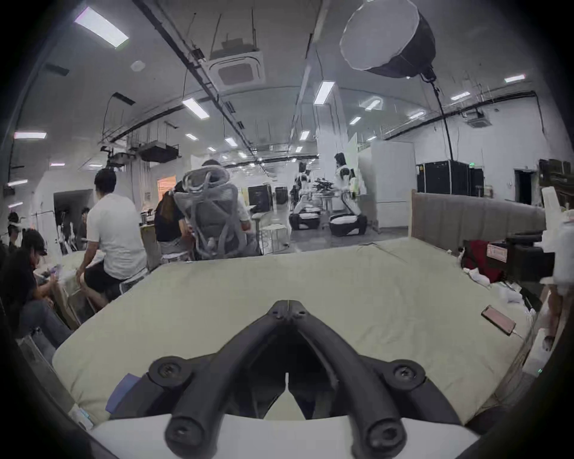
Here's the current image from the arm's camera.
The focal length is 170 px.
Estimate how far from the lens the spot at [428, 281] is. Answer in centimeters. Just the number. Answer: 55.7
What's the 3D distance the spot at [187, 206] to the spot at [428, 281]? Answer in centimeters. Just the number. Answer: 149.2
Judging by depth only, is the spot at [279, 85] nearer to the viewer than the spot at [247, 213]? Answer: No.
distance from camera to the spot at [187, 206]? Answer in centimeters. Just the number. Answer: 109.3
